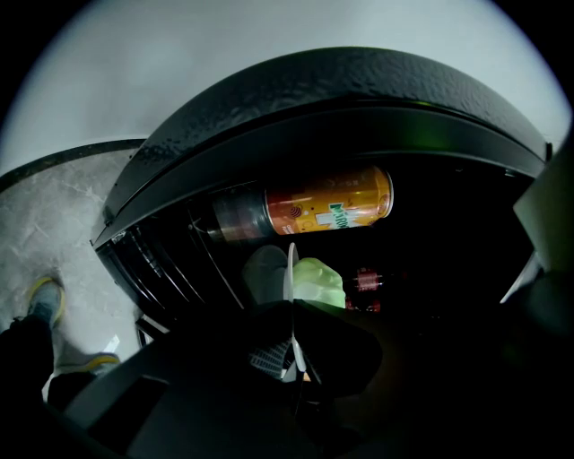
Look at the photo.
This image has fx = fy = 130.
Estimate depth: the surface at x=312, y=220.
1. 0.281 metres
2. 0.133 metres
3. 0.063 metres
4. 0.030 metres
2
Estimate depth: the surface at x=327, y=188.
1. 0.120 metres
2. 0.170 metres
1
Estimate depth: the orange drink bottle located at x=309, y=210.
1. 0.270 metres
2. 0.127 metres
2
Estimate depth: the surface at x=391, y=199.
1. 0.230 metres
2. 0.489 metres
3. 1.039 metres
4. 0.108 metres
4
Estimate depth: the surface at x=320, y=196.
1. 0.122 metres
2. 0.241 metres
1
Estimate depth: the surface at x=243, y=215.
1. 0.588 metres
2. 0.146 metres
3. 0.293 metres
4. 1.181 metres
2
